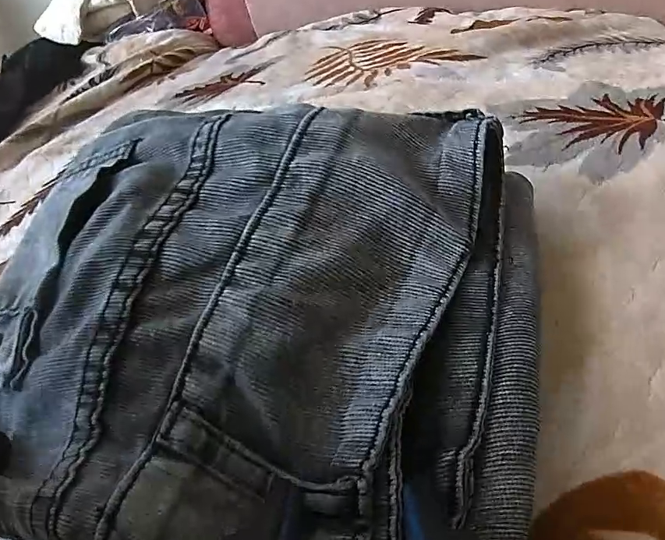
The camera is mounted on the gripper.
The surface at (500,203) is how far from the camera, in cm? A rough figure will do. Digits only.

17

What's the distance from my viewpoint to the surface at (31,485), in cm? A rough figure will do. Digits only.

12

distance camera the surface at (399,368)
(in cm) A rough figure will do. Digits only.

12

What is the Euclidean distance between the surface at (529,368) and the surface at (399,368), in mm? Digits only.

38

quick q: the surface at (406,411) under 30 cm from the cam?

yes

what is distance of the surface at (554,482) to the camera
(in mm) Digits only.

115

